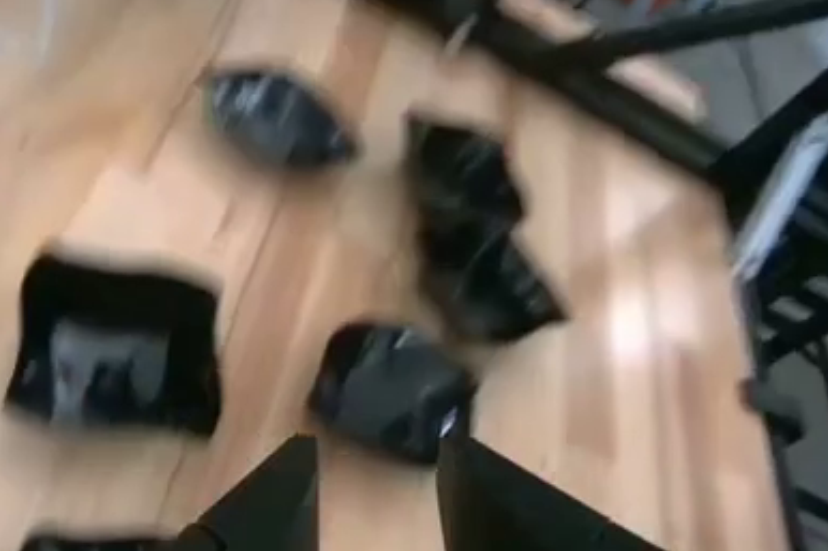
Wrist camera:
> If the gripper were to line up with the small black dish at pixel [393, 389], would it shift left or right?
right
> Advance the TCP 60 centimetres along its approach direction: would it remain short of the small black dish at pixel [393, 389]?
No
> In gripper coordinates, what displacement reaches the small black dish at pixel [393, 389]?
Right: 2.8 centimetres, down: 8.9 centimetres, forward: 24.1 centimetres
